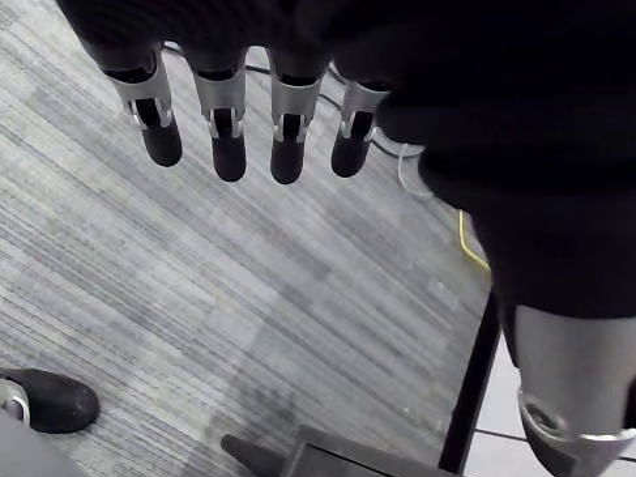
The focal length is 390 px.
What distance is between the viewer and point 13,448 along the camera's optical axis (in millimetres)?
152

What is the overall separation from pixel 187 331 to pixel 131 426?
0.141 meters

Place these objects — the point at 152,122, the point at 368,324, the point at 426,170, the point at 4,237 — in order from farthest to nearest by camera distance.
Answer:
the point at 368,324 → the point at 4,237 → the point at 152,122 → the point at 426,170

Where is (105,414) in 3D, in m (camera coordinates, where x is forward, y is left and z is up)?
(0.519, 0.284, -0.234)

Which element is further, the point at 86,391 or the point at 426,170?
the point at 86,391

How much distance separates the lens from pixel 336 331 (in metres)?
0.715

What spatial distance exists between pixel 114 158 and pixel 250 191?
0.216 m

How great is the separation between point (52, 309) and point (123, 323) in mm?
89

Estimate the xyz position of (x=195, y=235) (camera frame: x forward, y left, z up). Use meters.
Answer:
(0.620, 0.197, 0.005)

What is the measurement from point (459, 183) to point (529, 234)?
13mm

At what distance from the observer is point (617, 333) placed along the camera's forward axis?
2.74 inches

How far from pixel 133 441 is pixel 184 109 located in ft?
1.654

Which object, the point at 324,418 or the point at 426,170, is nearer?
the point at 426,170

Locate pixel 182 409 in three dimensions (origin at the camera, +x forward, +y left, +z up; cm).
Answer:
(56.8, 19.7, -24.7)

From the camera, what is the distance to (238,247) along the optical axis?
65.2 cm

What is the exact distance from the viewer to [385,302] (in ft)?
2.551

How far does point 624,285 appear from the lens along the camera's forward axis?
0.063m

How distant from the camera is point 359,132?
0.160 meters

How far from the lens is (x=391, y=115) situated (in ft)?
0.210

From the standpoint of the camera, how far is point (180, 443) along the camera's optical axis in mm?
559

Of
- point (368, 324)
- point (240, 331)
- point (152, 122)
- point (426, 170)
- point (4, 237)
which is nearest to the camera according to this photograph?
point (426, 170)

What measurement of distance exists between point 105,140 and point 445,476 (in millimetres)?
590
